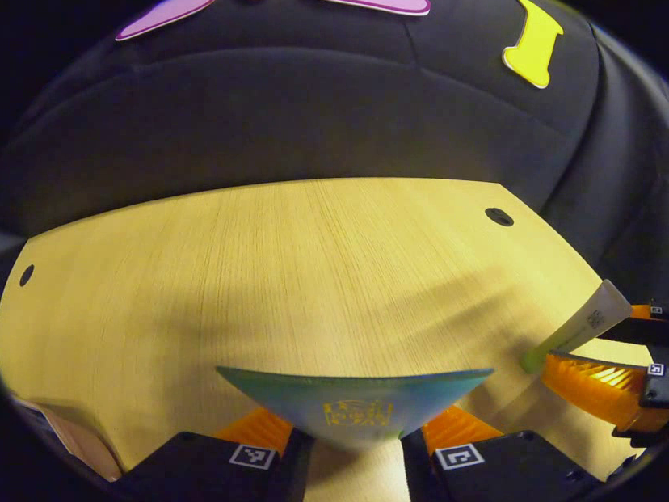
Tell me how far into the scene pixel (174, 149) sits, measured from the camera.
0.297 m
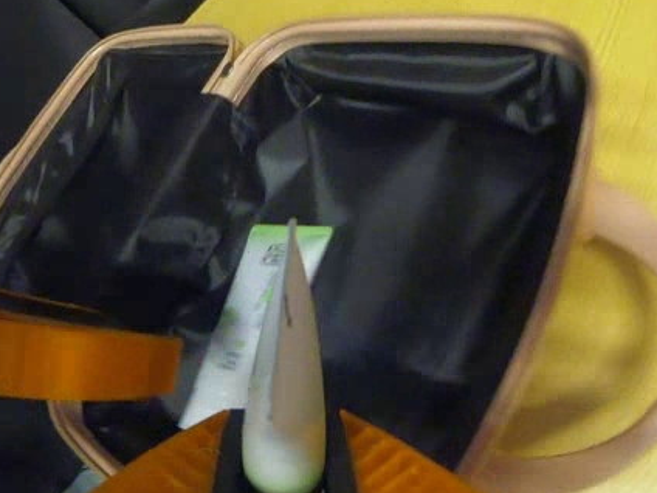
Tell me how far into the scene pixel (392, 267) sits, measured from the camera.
0.270 m
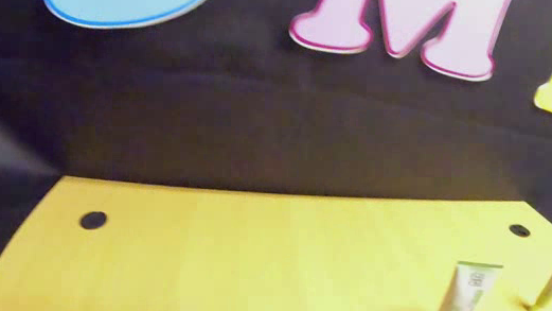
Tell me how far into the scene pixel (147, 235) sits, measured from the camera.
0.527 m
